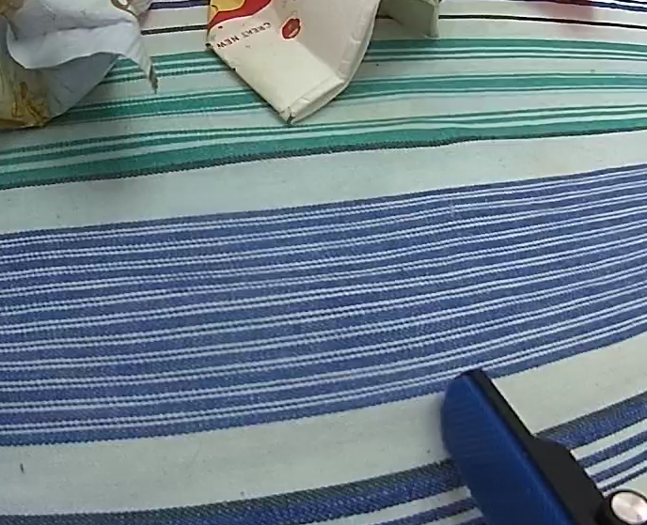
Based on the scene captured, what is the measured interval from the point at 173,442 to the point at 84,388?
22 mm

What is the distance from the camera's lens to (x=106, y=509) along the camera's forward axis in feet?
0.320

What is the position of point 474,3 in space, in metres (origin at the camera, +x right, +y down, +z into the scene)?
(0.065, -0.101, 0.211)

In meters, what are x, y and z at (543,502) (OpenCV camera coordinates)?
(0.036, 0.037, 0.080)

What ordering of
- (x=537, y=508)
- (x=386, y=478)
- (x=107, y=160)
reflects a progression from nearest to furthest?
(x=537, y=508) → (x=386, y=478) → (x=107, y=160)

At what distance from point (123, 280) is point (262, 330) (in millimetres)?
33

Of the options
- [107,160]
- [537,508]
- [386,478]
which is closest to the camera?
[537,508]

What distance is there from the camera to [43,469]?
99 mm

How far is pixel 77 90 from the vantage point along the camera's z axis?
136 mm

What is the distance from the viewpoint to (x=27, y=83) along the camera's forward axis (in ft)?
0.409

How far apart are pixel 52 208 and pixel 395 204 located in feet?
0.285

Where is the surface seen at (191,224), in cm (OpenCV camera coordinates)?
(-3.1, -0.9, 13.5)

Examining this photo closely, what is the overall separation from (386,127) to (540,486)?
110 millimetres

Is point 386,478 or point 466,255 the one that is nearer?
point 386,478

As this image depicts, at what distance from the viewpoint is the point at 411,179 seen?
0.504 ft

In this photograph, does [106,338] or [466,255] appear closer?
[106,338]

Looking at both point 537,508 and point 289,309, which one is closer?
point 537,508

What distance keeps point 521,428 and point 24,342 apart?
0.332 feet

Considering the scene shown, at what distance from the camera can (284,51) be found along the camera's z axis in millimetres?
166

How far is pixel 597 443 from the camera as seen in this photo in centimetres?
12.2

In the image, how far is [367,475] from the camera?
0.111 meters

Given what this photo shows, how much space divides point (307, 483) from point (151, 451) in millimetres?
31

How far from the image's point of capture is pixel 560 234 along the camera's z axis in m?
0.153
